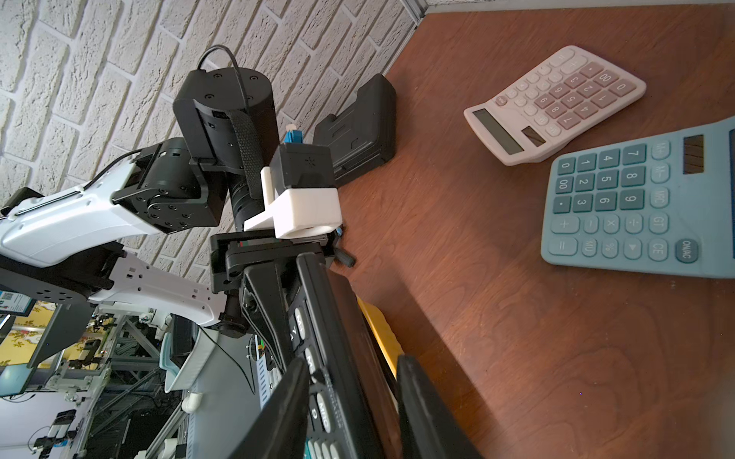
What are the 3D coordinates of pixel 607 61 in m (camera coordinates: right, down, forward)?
(0.287, -0.173, 0.291)

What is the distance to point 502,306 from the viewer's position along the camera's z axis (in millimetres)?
295

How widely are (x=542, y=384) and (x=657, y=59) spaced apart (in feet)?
1.096

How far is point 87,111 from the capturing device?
0.540 m

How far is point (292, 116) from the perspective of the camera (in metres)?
0.700

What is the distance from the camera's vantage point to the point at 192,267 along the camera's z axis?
2.729 feet

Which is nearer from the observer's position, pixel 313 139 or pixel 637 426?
pixel 637 426

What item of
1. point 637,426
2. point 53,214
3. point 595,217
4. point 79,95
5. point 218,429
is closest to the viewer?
point 637,426

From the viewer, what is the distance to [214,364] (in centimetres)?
80.4

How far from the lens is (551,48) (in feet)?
1.169

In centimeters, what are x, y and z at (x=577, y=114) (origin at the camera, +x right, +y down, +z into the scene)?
(24.9, -11.5, 28.6)

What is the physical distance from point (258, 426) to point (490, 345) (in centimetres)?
29.8

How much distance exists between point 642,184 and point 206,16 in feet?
2.437

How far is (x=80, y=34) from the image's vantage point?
48.2cm

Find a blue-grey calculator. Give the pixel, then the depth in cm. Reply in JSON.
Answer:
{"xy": [637, 206], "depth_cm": 22.5}

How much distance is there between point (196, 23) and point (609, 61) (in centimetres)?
70.2

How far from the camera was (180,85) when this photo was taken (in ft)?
1.892

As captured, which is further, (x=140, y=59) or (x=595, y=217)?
(x=140, y=59)
